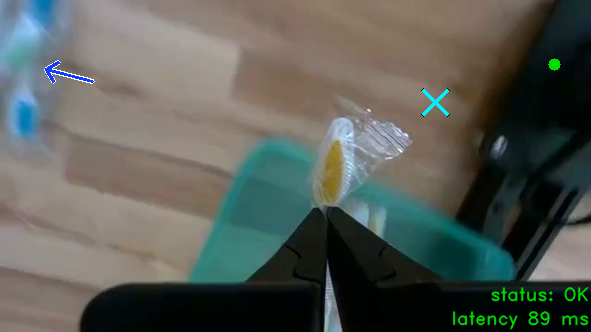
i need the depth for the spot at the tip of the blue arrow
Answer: Around 19.5 centimeters.
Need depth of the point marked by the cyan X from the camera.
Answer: Somewhere near 21.9 centimeters.
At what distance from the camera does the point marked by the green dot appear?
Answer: Roughly 19.8 centimeters from the viewpoint.
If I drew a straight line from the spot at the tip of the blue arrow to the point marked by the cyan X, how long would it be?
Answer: About 26.9 centimeters apart.
